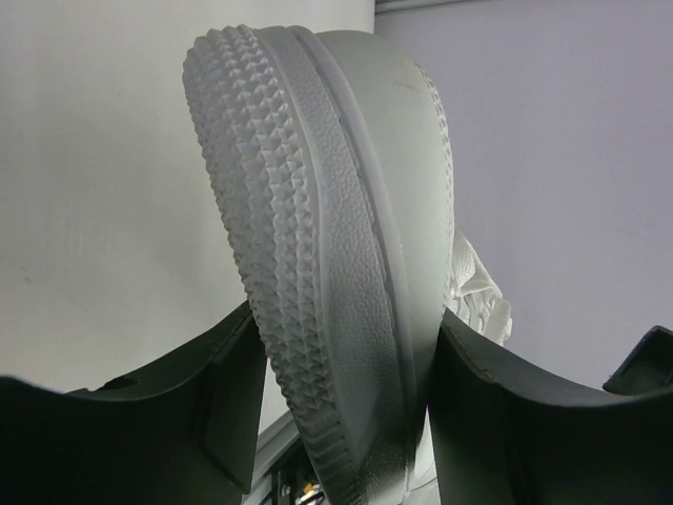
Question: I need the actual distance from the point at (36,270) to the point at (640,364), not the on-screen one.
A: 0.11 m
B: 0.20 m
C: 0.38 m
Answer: C

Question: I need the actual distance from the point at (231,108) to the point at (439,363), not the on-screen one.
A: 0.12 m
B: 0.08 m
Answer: B

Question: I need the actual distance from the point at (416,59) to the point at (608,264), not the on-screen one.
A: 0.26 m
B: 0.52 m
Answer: B

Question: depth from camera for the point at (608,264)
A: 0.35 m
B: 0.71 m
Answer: B

